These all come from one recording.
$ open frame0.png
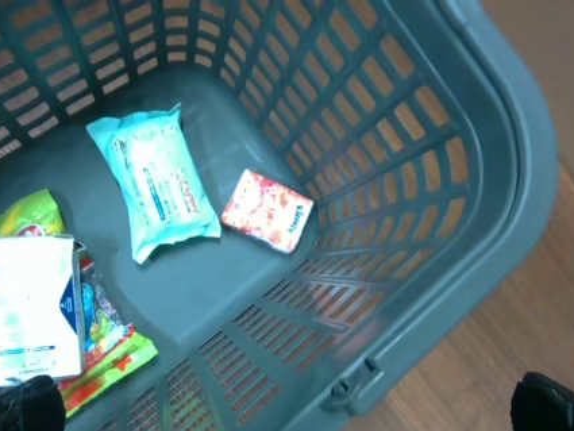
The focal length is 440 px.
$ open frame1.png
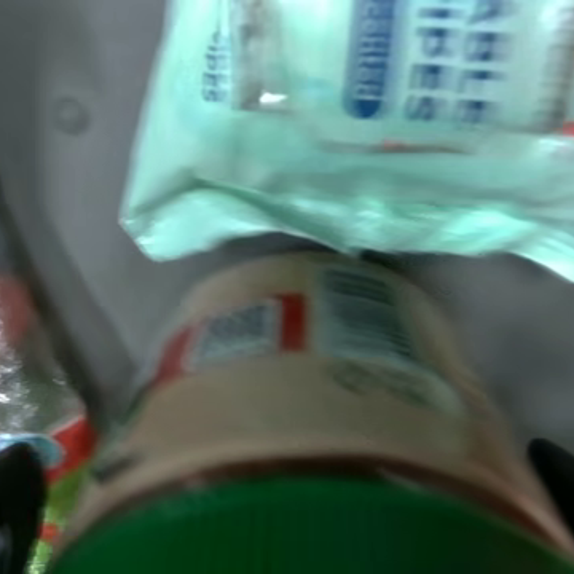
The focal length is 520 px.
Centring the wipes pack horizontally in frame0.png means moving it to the right.
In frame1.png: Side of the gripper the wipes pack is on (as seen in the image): right
